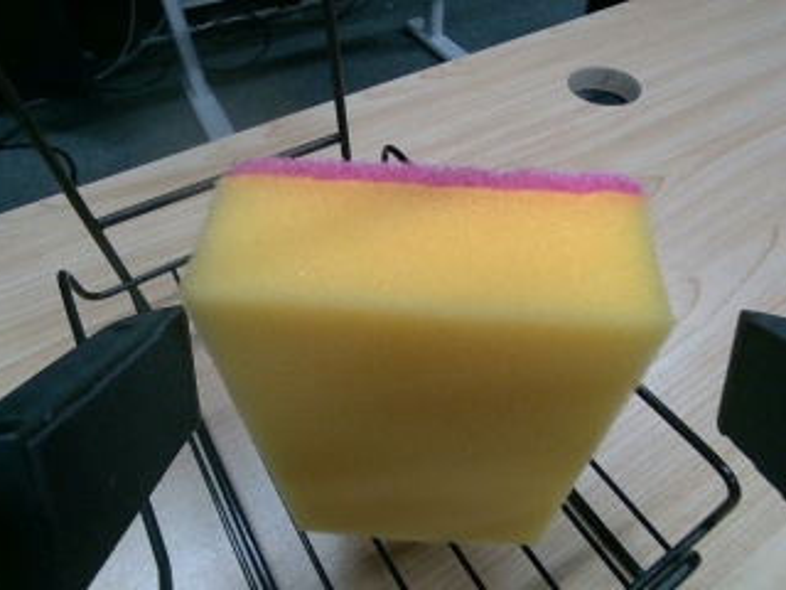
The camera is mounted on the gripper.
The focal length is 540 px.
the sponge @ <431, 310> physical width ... 6.5 centimetres
